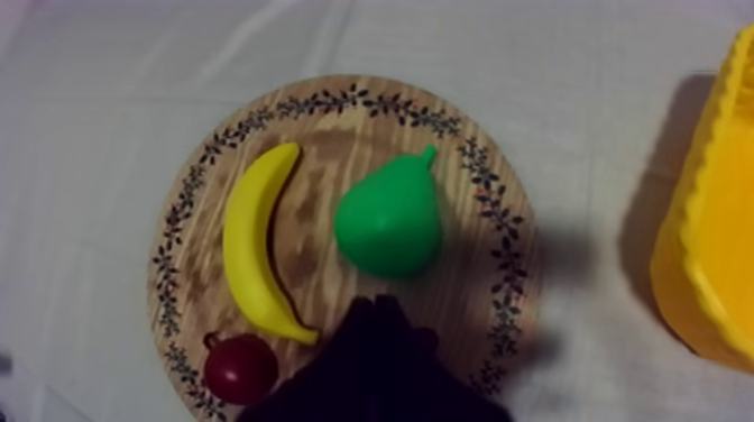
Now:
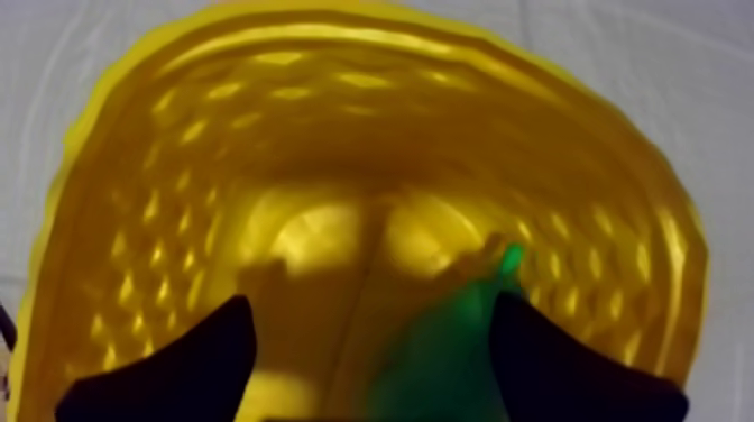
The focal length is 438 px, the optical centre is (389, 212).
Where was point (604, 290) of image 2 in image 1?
out of view
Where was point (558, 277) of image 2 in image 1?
out of view
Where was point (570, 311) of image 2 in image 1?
out of view
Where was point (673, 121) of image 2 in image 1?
out of view
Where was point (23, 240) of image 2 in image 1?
[531, 119]
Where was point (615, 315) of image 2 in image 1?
out of view
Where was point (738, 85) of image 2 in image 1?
out of view
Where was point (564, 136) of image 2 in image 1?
out of view
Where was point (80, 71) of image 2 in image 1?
[574, 28]
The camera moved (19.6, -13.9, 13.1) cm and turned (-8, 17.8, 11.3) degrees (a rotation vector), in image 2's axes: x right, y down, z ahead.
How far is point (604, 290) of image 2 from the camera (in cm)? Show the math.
In image 1: out of view, so can't triangulate
Depth ≈ 14.3 cm
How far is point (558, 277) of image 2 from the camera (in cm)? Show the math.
In image 1: out of view, so can't triangulate
Depth ≈ 16.6 cm
